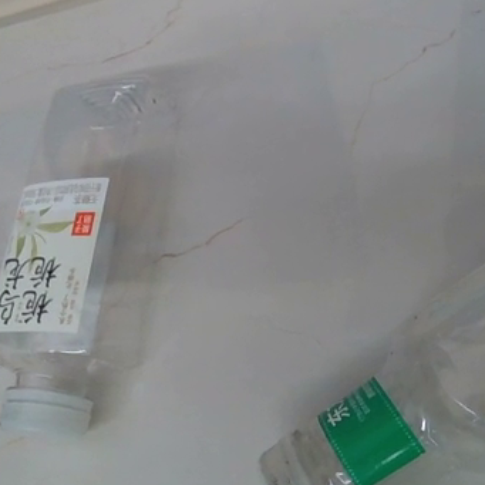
lens-to-label at [369, 435] distance: 194 mm
lateral correction for the white-labelled plastic bottle at [97, 182]: left
Aim at the label at [369, 435] image vertical direction: down
L/R offset from the gripper to the label at [369, 435]: right 48 mm
gripper advance needed to reach the white-labelled plastic bottle at [97, 182]: 193 mm
